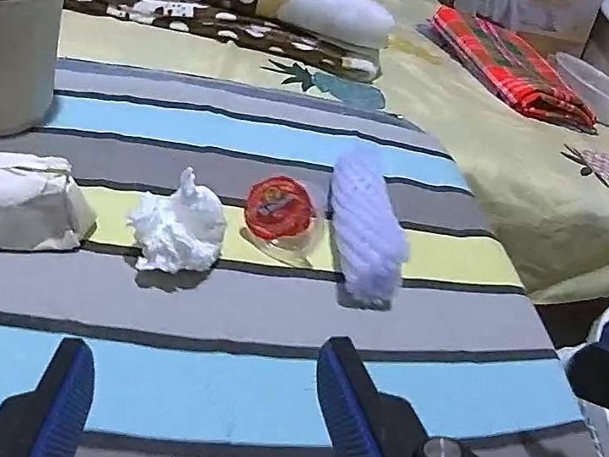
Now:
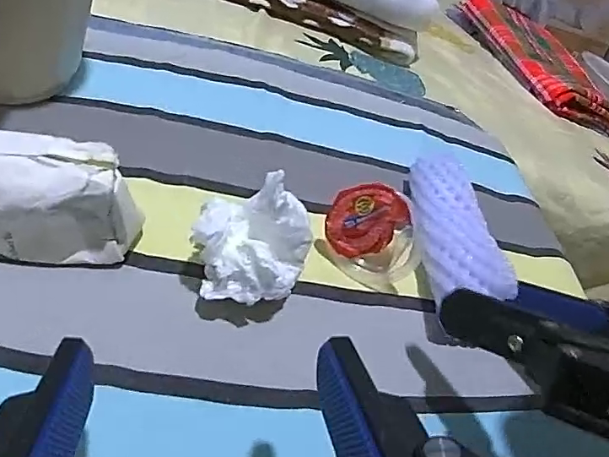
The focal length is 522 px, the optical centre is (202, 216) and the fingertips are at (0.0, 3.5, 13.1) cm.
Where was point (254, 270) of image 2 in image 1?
[173, 245]
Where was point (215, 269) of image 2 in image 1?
[146, 247]
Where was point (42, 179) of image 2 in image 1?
[14, 184]
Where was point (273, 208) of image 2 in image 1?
[186, 197]
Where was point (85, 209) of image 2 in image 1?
[47, 205]
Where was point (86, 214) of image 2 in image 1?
[48, 210]
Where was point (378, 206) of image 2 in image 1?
[284, 194]
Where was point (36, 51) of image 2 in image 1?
[13, 93]
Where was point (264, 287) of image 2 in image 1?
[182, 258]
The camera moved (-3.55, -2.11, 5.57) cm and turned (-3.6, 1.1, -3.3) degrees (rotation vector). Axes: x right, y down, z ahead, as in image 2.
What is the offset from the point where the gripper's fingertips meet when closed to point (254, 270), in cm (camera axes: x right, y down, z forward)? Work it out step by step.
Same point in image 1: (173, 245)
Lens distortion: small
Without the rotation = (173, 245) rotated by (3.6, -1.1, 3.3) degrees = (162, 210)
Disparity in x = 162 − 254 = -92 px
Pixels from centre = 162 − 202 = -40 px
Depth = (focal length × move right − pixels from centre × move ahead) / disparity = (522 × (-3.55) − (-40) × 5.57) / (-92) = (-1853.1 − (-222.8)) / (-92) = -1630.3 / (-92) = 17.7 cm
Right of the camera = (x − centre x) × depth / focal length = (254 − 202) × 17.7 / 522 = 1.8 cm
Down from the camera = (y − centre y) × depth / focal length = (270 − 216) × 17.7 / 522 = 1.8 cm
Offset = (right, down, depth) − fingertips = (1.8, 1.8, 17.7) − (0.0, 3.5, 13.1) = (1.8, -1.7, 4.6) cm
Between the fingers? no
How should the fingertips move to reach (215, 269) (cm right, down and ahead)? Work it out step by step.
Same point in image 1: (146, 247)
Lens distortion: small
Without the rotation = (146, 247) rotated by (3.6, -1.1, 3.3) degrees = (135, 211)
Disparity in x = 135 − 215 = -80 px
Pixels from centre = 135 − 202 = -67 px
Depth = (focal length × move right − pixels from centre × move ahead) / disparity = (522 × (-3.55) − (-67) × 5.57) / (-80) = (-1853.1 − (-373.19)) / (-80) = -1479.91 / (-80) = 18.5 cm
Right of the camera = (x − centre x) × depth / focal length = (215 − 202) × 18.5 / 522 = 0.5 cm
Down from the camera = (y − centre y) × depth / focal length = (269 − 216) × 18.5 / 522 = 1.9 cm
Offset = (right, down, depth) − fingertips = (0.5, 1.9, 18.5) − (0.0, 3.5, 13.1) = (0.5, -1.6, 5.4) cm
Between the fingers? no
